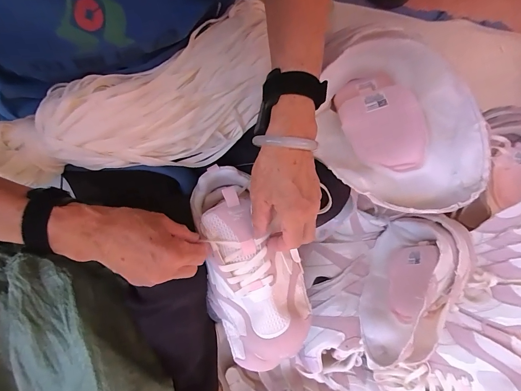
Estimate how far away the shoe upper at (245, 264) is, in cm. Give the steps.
Endpoints: (227, 166), (268, 371)
Actual size ≈ 27.5 cm
Size in the image = √((268 − 227)² + (371 − 166)²) = 209 px
Focal length ≈ 300 px
Distance from the camera = focal length × actual size / size in the image = 300 × 27.5 / 209 = 39.5 cm
